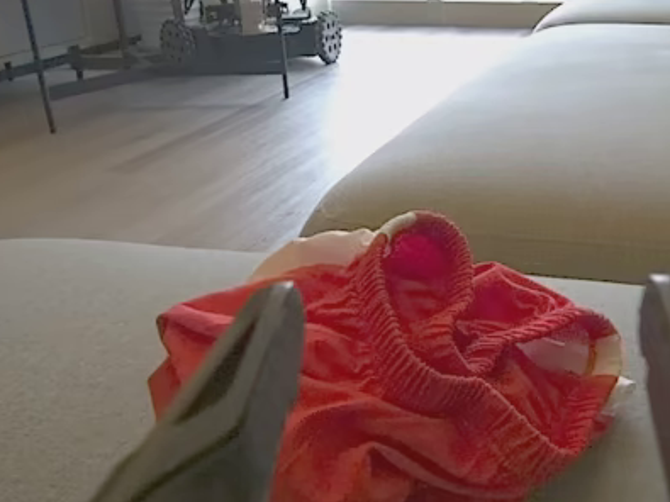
Now determine: pixel (68, 38) or pixel (155, 141), which is farther from the camera?
pixel (68, 38)
What's the depth of pixel (182, 163) in this frame?
219.9 cm
Need depth of pixel (640, 95) from the camera.
102.7 cm
Depth to pixel (221, 431), please.
8.6 cm
